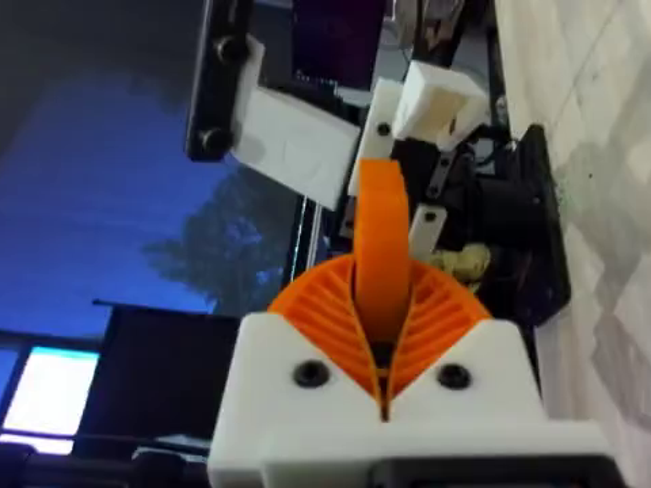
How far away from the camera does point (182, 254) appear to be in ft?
7.392

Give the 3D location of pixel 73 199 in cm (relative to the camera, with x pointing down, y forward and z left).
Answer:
(-19.5, 228.9, 109.9)

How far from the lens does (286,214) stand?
2407 mm

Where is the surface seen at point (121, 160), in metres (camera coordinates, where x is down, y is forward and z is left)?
(-0.389, 2.396, 0.941)

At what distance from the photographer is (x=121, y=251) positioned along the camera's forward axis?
2223 millimetres

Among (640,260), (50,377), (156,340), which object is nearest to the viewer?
(640,260)

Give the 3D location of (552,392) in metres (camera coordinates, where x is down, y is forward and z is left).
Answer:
(0.123, 0.395, -0.187)

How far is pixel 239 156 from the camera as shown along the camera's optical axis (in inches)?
13.94

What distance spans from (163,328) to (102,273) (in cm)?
56.0

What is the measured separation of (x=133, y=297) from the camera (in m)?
2.150

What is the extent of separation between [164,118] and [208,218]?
0.593 m

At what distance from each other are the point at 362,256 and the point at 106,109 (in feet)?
8.657

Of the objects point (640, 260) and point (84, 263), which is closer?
point (640, 260)

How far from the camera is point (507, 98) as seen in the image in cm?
58.5

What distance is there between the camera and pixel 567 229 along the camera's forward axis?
404 mm

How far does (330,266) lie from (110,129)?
2.551 meters

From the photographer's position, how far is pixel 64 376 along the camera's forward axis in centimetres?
199.5

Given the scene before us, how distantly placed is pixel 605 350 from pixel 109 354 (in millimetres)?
1694

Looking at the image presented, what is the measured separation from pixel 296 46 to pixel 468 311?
6.429 ft

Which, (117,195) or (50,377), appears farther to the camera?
(117,195)

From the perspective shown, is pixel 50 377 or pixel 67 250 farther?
pixel 67 250

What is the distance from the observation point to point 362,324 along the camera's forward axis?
172mm

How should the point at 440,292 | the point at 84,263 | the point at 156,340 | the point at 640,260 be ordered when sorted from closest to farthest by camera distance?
1. the point at 440,292
2. the point at 640,260
3. the point at 156,340
4. the point at 84,263
